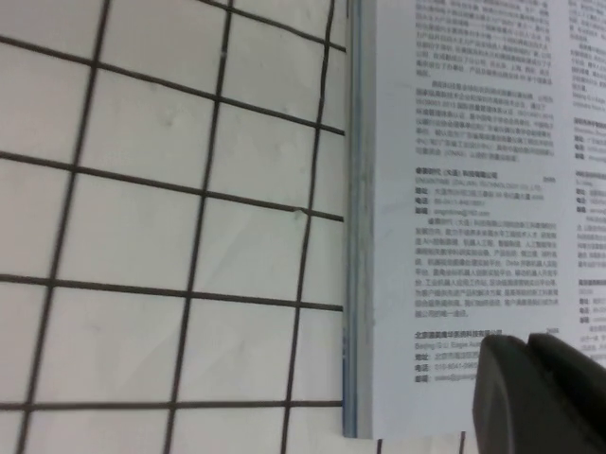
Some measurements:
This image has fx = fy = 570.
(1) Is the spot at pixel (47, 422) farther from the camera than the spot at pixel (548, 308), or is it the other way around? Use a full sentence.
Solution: For the spot at pixel (47, 422) versus the spot at pixel (548, 308), the deeper object is the spot at pixel (548, 308).
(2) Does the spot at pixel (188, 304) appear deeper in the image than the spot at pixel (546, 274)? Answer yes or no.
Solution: no
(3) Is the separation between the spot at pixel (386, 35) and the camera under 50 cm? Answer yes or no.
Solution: yes
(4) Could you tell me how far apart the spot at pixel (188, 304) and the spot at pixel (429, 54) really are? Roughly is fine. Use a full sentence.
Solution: The distance from the spot at pixel (188, 304) to the spot at pixel (429, 54) is 17 cm.
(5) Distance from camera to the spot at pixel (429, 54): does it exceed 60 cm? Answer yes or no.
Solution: no
